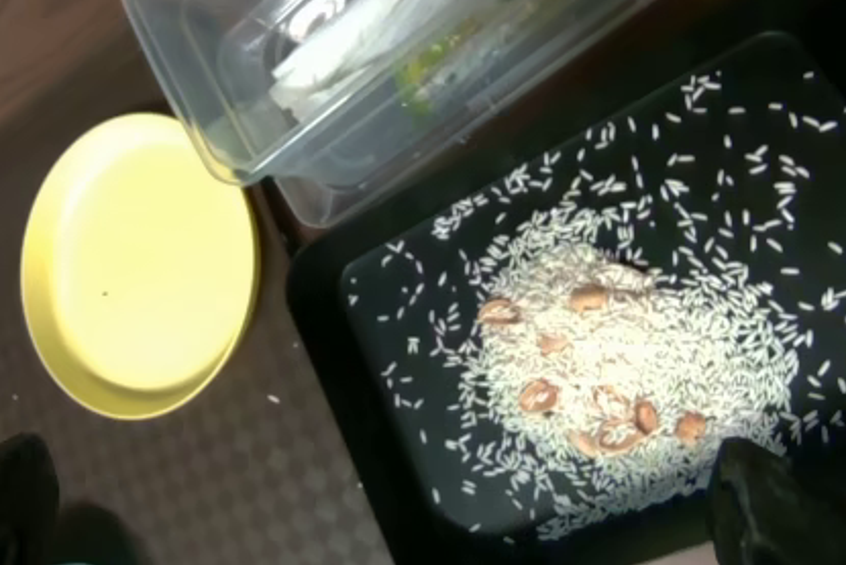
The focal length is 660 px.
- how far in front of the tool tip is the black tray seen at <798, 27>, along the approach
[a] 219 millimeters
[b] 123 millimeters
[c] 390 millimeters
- a
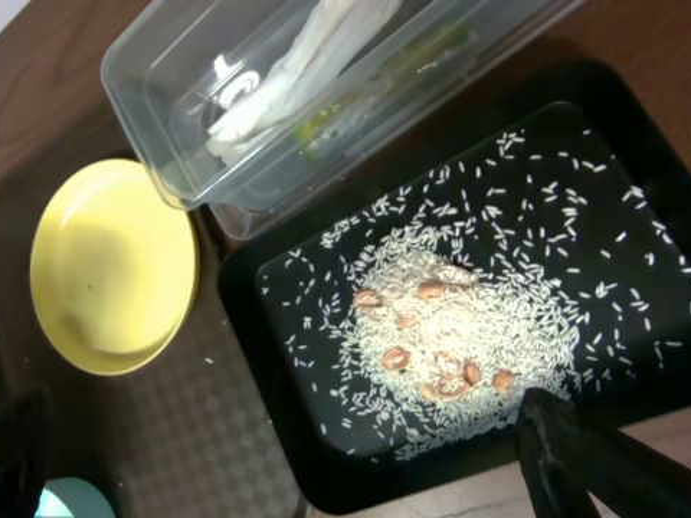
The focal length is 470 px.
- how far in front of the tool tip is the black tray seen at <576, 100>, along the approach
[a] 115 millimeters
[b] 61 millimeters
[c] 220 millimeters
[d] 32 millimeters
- c
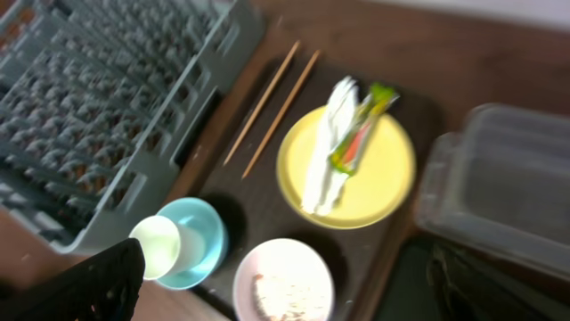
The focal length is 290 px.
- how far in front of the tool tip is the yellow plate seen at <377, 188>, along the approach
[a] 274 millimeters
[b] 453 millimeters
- a
